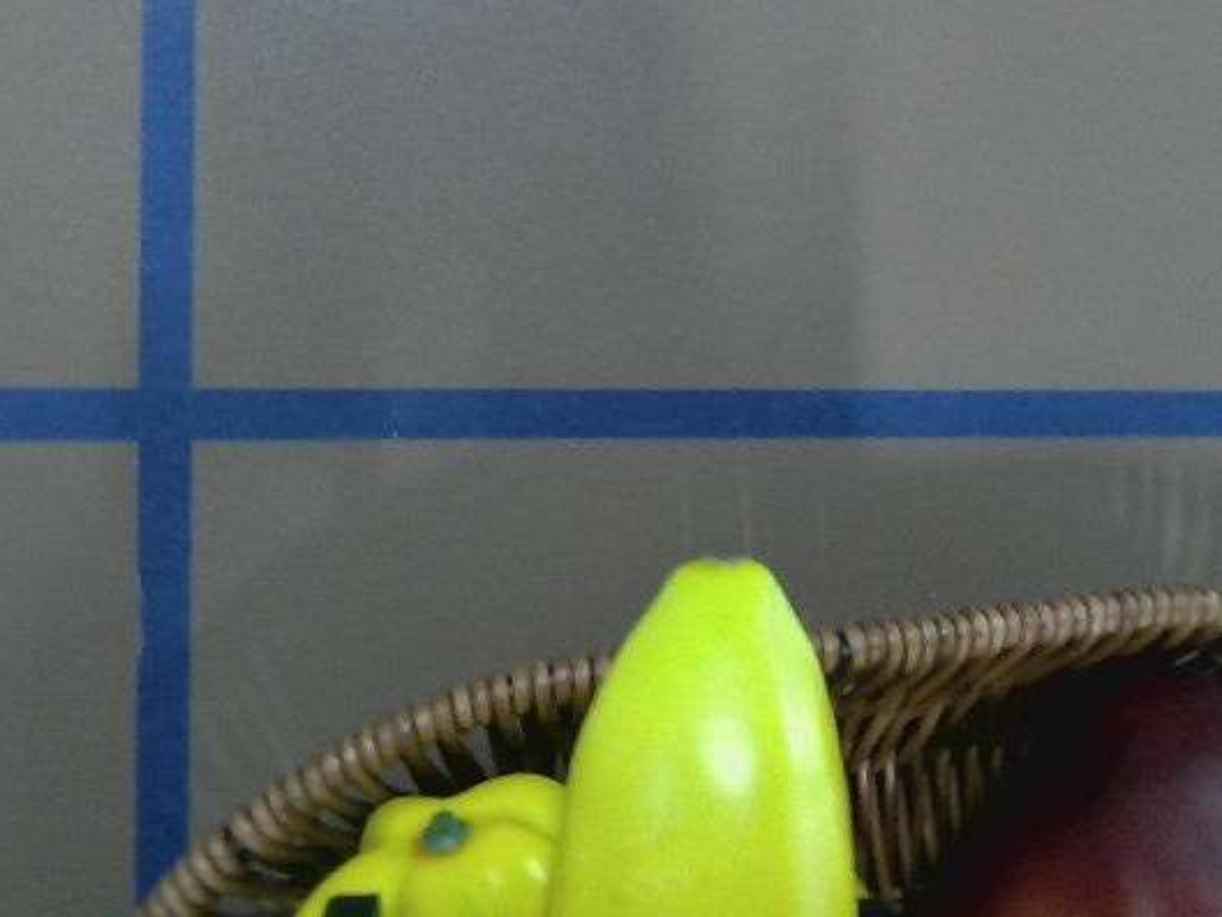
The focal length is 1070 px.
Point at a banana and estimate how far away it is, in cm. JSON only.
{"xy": [708, 795], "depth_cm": 12.6}
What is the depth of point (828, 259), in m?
0.223
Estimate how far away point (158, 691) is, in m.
0.206
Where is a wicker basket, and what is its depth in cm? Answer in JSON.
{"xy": [922, 687], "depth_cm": 19.4}
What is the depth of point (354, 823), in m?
0.180
